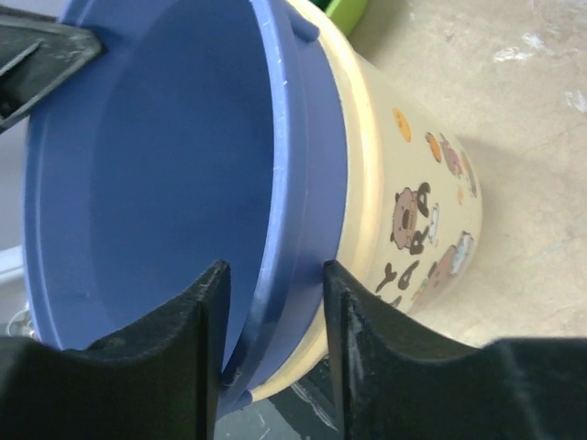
In this image, is the spot at pixel column 283, row 202 over 7 cm away from the camera? Return JSON.
Answer:
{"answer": true}
Roughly how far is the spot at pixel column 116, row 254 from the spot at pixel column 283, row 202 in the actual scene? (in centimetres) Return JSON.
Answer:
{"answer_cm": 19.4}
Given the spot at pixel column 116, row 254 and the spot at pixel column 572, row 67, return the one farther from the camera. Return JSON.
Answer:
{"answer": "spot at pixel column 572, row 67"}
How far away from the viewer does the spot at pixel column 440, row 40 sit? (in centimetres) Return JSON.
Answer:
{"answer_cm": 42.8}
Estimate how far from the lens the spot at pixel column 488, row 143 is. (in centimetres) Return JSON.
Answer:
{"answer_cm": 39.7}
